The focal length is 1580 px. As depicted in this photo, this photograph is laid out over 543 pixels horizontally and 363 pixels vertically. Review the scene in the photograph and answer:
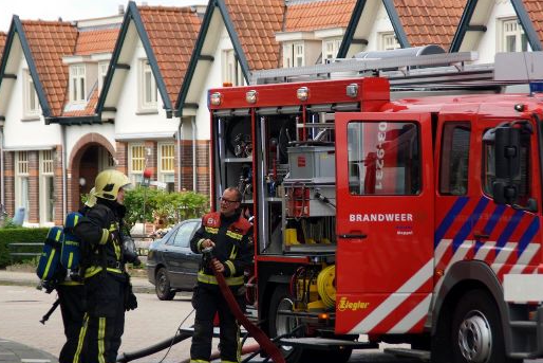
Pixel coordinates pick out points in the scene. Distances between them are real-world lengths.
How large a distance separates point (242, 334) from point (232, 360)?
1560 mm

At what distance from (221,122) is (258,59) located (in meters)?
26.7

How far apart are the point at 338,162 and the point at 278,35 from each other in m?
29.1

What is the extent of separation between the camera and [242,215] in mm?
15308

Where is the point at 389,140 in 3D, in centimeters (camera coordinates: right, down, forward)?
(105, -37, 1409)

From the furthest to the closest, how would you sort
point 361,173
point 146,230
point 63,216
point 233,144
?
point 63,216 > point 146,230 > point 233,144 > point 361,173

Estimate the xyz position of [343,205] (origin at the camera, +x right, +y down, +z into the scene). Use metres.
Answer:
(0.64, 0.21, 13.89)

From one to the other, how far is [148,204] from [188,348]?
68.7 ft

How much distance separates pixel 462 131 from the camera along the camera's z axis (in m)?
13.9

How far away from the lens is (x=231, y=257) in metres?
14.7

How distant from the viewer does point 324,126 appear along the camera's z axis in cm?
1478

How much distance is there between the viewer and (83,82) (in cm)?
5024

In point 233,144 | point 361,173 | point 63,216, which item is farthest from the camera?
point 63,216

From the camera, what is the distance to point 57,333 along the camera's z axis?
2074cm

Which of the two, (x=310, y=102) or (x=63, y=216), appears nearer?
(x=310, y=102)

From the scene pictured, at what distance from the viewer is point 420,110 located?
1425 cm

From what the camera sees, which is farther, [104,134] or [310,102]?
[104,134]

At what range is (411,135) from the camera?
14.1 m

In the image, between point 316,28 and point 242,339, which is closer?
point 242,339

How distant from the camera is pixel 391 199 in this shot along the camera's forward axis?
46.1 ft

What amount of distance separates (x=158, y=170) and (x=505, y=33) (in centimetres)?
1508

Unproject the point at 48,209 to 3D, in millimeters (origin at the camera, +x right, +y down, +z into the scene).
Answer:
(-7376, 906, 52075)

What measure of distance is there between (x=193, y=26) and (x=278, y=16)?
3.49 m
